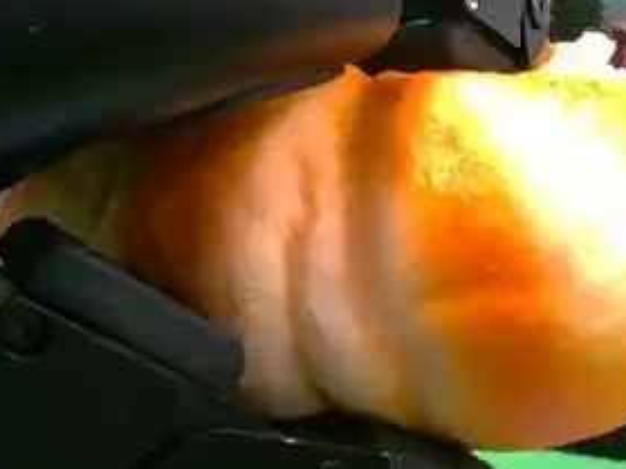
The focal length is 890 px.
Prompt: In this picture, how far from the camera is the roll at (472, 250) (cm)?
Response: 10.1 cm

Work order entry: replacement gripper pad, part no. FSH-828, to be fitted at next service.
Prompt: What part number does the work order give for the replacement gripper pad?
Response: FSH-828

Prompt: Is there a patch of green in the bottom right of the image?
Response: Yes, there is.

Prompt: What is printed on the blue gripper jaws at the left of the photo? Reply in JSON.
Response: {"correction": "The gripper jaws are black, not blue, and no printing can be seen on them."}

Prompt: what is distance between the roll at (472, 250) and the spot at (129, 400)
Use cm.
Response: 4.1 cm

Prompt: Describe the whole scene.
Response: A close-up shows a golden-brown, bread-like item with paler creases, positioned between the black parts of a gripper. Its right side is very brightly lit, almost washed out. A bit of bright green shows at the bottom right.

